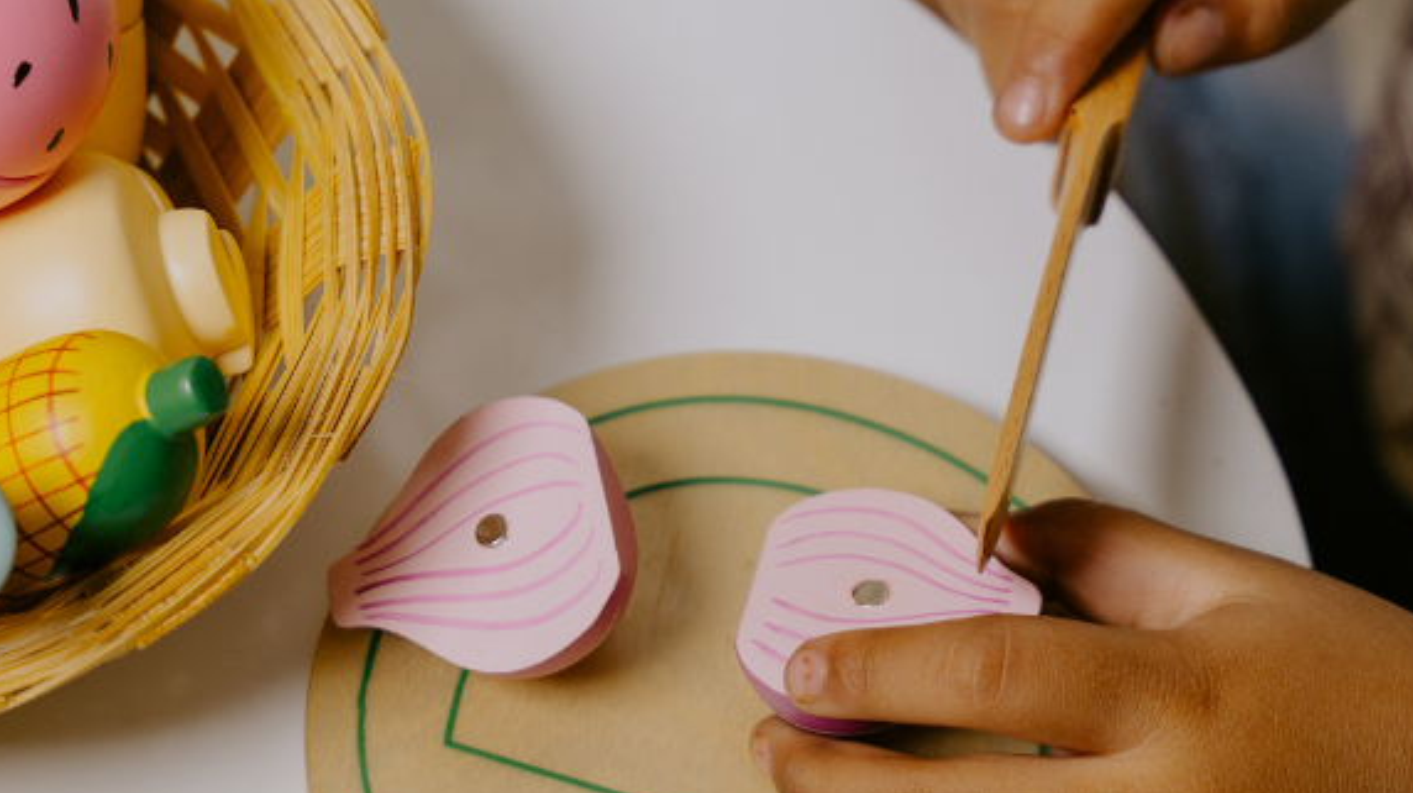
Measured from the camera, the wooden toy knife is 66.2 cm away.
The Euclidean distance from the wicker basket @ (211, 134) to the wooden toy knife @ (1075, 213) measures 18.3 cm.
